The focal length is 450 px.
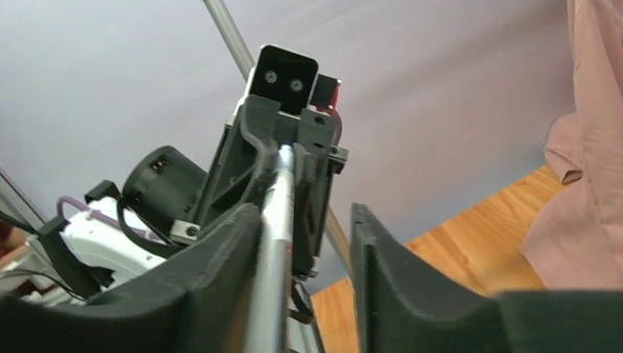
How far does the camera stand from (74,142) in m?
0.69

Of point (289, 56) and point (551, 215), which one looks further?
point (551, 215)

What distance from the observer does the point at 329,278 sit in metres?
0.85

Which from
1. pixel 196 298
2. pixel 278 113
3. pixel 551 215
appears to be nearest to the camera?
pixel 196 298

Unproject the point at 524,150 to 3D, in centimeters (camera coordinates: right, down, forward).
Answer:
(40.4, -5.0, 84.3)

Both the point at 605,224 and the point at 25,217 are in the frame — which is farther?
the point at 25,217

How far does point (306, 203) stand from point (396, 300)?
0.476ft

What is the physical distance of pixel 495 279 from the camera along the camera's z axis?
0.65 meters

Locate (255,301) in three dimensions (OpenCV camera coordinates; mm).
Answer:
(-14, 30, 111)

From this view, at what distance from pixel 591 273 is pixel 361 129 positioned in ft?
1.30

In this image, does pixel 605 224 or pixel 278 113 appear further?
pixel 605 224

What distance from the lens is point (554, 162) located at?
764 millimetres

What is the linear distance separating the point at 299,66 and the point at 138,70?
448 mm

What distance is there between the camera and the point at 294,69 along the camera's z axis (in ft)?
0.99

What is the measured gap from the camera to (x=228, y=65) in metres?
0.69

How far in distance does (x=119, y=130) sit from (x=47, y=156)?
0.368ft

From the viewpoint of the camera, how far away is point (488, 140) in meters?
0.82

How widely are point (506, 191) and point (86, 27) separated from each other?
0.73 metres

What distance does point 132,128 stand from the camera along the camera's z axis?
2.278 ft

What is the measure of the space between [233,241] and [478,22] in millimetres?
748

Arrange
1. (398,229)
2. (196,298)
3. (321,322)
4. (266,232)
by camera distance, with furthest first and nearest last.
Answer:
(398,229) > (321,322) > (266,232) > (196,298)

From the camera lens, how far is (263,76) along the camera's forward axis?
0.30 meters

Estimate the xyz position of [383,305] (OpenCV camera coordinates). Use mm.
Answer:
(11, 20, 72)
